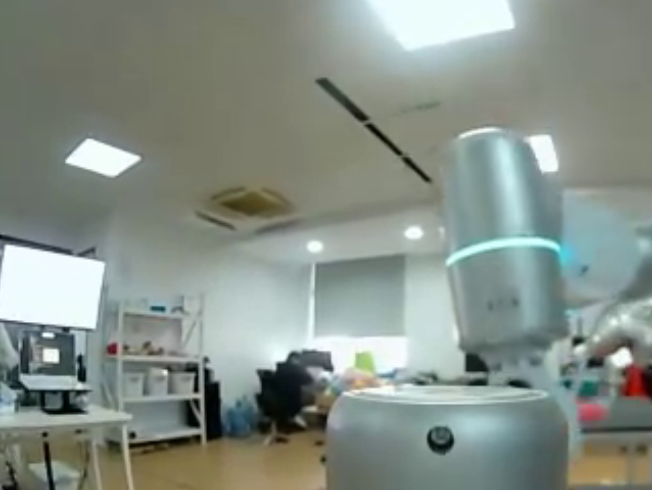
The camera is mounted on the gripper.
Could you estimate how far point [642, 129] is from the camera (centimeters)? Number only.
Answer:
245
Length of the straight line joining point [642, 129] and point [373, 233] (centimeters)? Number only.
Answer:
325
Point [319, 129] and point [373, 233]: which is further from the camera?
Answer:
point [373, 233]
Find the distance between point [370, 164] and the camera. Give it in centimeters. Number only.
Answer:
367
